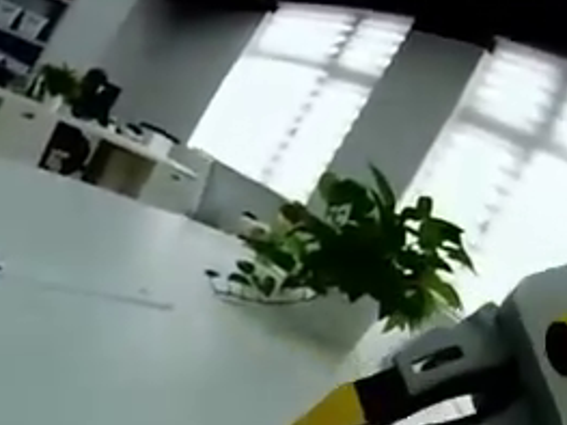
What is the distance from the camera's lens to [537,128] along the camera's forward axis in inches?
97.89

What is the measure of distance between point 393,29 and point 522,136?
4.804 feet

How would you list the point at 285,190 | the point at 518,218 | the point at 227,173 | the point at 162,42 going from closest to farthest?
the point at 227,173
the point at 518,218
the point at 285,190
the point at 162,42

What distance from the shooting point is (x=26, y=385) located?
0.286m

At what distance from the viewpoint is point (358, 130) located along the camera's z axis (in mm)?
3212

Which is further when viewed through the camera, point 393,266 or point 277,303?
point 277,303

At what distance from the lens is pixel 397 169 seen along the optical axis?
292.1cm

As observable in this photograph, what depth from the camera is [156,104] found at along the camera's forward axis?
5110 millimetres

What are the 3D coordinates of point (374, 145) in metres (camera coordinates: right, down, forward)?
(0.620, -0.475, 3.092)

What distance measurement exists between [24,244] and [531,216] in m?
2.522

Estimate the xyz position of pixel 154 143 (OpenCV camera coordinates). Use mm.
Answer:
(-1092, -630, 3837)

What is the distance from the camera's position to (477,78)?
9.253 ft

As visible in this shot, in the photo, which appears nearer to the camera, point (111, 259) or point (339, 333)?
point (111, 259)

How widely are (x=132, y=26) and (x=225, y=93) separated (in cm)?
185.5

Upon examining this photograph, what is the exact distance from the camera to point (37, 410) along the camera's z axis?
267 mm

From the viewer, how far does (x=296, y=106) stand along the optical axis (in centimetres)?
380.7

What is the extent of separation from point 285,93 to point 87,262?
3.543 m

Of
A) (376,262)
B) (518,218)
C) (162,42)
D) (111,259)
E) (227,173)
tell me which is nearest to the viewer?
(111,259)

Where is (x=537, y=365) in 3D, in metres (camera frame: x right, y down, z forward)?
(0.111, 0.058, 0.166)

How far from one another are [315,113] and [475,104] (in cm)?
131.0

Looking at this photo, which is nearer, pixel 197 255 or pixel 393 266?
pixel 393 266

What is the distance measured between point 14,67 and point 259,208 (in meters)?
4.104

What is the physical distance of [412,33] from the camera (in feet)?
10.551
